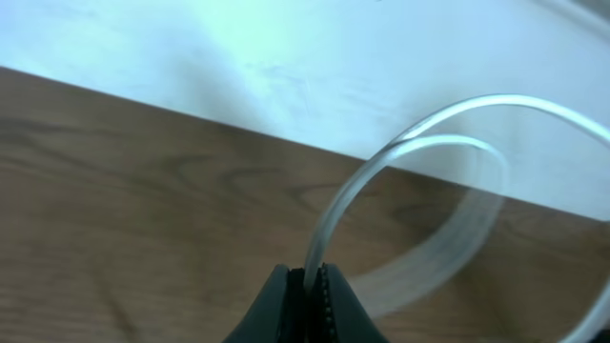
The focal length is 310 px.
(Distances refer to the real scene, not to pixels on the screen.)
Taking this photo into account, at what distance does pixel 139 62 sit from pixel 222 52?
0.12m

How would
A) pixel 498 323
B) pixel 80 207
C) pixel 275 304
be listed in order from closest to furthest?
1. pixel 275 304
2. pixel 80 207
3. pixel 498 323

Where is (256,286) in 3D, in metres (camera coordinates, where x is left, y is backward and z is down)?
(0.071, -0.433, 0.160)

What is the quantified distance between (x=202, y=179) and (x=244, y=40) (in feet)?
0.70

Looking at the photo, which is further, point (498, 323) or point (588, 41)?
point (498, 323)

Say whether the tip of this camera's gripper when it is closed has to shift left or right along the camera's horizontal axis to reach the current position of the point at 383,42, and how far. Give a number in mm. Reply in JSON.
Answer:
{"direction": "right", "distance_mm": 97}

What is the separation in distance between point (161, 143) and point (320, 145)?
0.883ft

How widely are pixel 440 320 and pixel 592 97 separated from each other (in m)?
0.41

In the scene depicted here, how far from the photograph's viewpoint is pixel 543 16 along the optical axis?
0.35 meters

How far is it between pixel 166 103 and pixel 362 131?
327mm

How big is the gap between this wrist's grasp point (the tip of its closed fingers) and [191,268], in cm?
36.6

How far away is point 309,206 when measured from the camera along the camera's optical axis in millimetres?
524

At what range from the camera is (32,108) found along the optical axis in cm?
43.3

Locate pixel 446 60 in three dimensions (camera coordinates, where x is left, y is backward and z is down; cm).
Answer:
(-18.4, -40.8, -14.8)

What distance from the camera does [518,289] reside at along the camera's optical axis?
0.61m

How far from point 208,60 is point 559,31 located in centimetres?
44.2

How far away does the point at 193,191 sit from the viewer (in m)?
0.46

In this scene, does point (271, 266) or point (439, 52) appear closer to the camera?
point (439, 52)

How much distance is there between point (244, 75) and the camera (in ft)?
1.45

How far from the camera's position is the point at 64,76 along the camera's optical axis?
455mm

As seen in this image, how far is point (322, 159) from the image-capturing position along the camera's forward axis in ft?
1.91

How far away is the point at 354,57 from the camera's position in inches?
16.11

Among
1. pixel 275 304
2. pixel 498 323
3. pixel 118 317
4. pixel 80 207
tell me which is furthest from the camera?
pixel 498 323

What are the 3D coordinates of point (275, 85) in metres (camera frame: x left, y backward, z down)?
(0.046, -0.454, -0.127)

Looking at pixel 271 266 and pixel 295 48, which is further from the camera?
pixel 271 266

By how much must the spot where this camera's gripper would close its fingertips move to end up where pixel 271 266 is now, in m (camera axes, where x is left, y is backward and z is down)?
(0.052, -0.358, 0.104)

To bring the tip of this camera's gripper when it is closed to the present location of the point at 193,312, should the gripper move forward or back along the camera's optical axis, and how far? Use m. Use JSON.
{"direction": "forward", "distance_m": 0.295}
